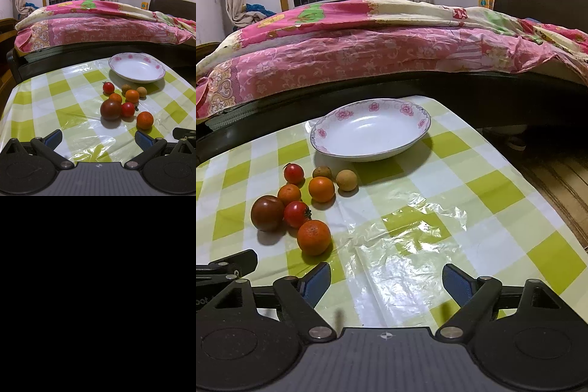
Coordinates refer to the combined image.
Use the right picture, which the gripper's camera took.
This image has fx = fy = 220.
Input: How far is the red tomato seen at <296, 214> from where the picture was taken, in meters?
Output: The red tomato seen at <296, 214> sits about 0.224 m away.
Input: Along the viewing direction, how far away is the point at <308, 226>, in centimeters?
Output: The camera is 20.5 cm from the point at <308, 226>.
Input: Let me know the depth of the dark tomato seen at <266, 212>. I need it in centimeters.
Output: That's 21.5 cm.
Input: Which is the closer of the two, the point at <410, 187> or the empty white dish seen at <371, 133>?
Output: The point at <410, 187>, it seems.
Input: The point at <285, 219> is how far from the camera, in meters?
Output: Close to 0.228 m.
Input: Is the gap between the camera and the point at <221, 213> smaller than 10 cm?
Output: No
